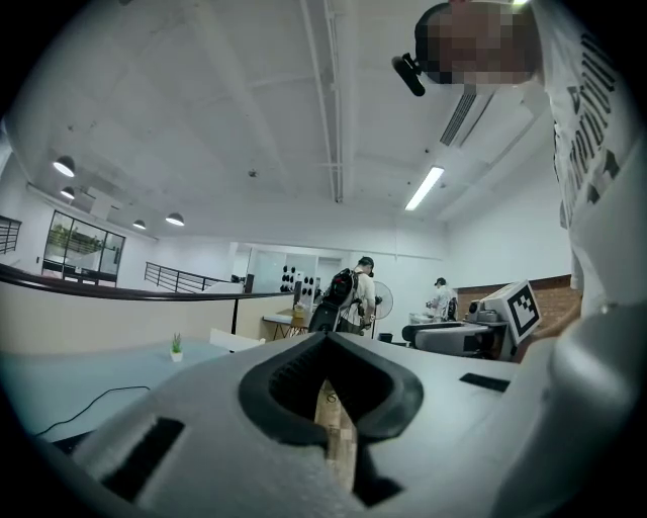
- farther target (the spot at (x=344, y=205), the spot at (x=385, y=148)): The spot at (x=344, y=205).
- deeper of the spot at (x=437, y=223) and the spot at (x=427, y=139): The spot at (x=437, y=223).
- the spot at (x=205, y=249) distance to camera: 4.36 meters.
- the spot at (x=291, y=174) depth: 3.32 meters.
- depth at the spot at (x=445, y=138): 1.13 meters.
